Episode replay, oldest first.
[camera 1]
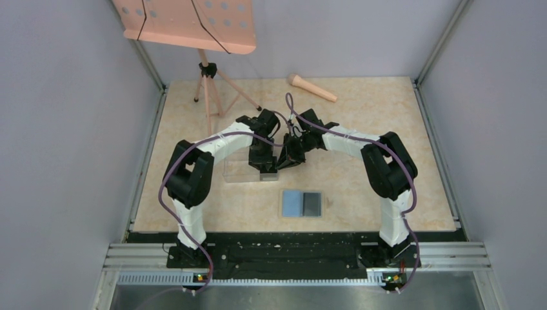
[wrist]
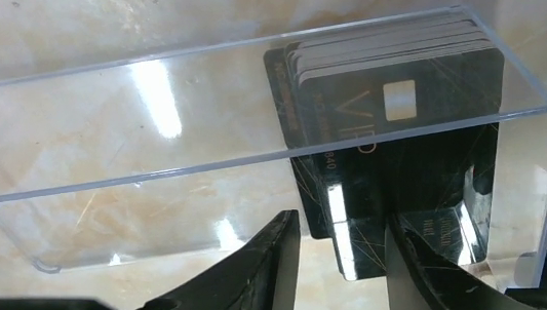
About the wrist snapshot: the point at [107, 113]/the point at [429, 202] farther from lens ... The point at [107, 113].
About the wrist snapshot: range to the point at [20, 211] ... 19cm.
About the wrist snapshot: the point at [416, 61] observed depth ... 12cm.
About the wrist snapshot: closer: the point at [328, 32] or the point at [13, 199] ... The point at [328, 32].
